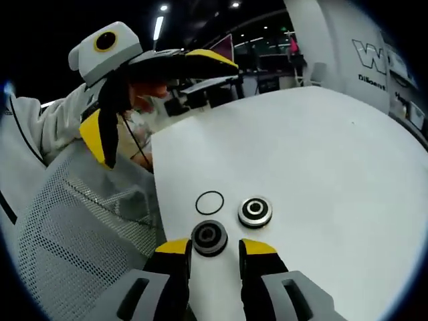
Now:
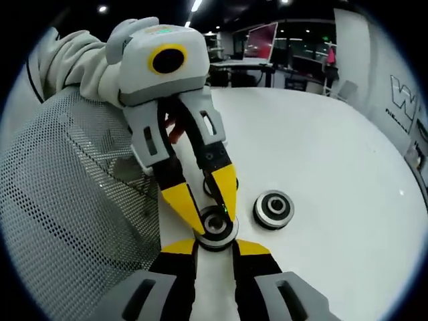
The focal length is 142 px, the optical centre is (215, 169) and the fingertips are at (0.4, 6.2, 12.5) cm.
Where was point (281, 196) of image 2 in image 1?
[258, 199]
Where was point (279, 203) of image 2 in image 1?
[257, 205]
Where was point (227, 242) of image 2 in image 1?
[220, 247]
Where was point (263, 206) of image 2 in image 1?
[244, 211]
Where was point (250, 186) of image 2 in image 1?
[233, 198]
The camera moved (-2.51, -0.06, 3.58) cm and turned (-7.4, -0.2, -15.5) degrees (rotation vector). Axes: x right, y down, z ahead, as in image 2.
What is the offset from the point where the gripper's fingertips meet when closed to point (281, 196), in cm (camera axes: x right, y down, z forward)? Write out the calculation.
In image 1: (258, 199)
Lens distortion: too large to triangulate
Depth by eye ≈ 13.6 cm
Right of the camera ≈ 6.9 cm
Down from the camera ≈ 2.9 cm
From the fingertips = (right, down, depth) − fingertips = (6.9, 2.9, 13.6) − (0.4, 6.2, 12.5) = (6.5, -3.3, 1.1) cm
Between the fingers? no
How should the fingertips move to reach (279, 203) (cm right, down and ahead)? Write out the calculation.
In image 1: (257, 205)
Lens distortion: too large to triangulate
Depth by eye ≈ 13.1 cm
Right of the camera ≈ 6.5 cm
Down from the camera ≈ 3.5 cm
From the fingertips = (right, down, depth) − fingertips = (6.5, 3.5, 13.1) − (0.4, 6.2, 12.5) = (6.1, -2.7, 0.6) cm
Between the fingers? no
